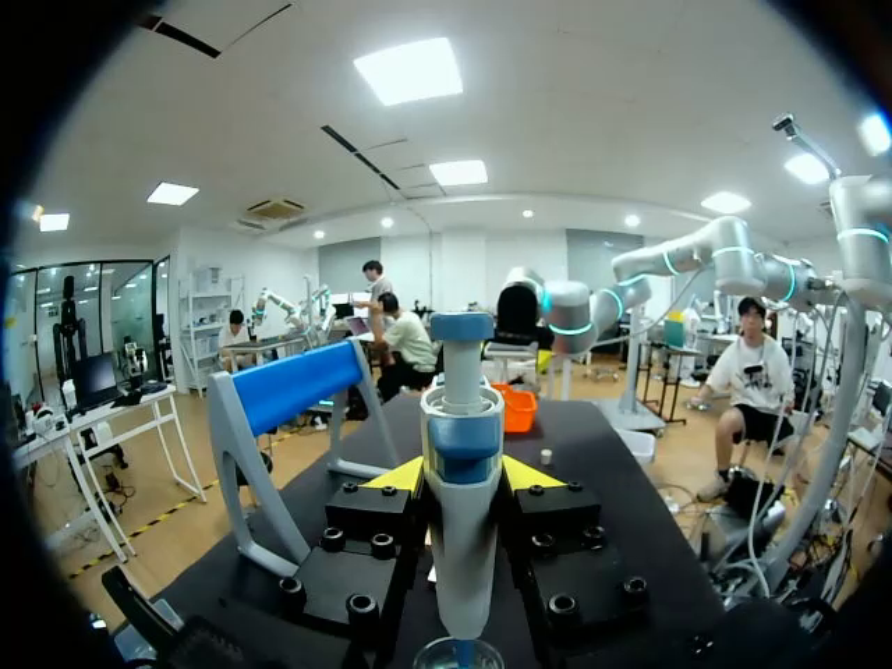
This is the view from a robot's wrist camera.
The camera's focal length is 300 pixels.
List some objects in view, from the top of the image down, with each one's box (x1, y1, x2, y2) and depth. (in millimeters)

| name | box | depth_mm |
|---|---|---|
| white desk | [223, 336, 308, 372] | 3236 |
| orange plastic bin | [492, 383, 538, 433] | 834 |
| white plastic bin | [616, 429, 656, 464] | 1575 |

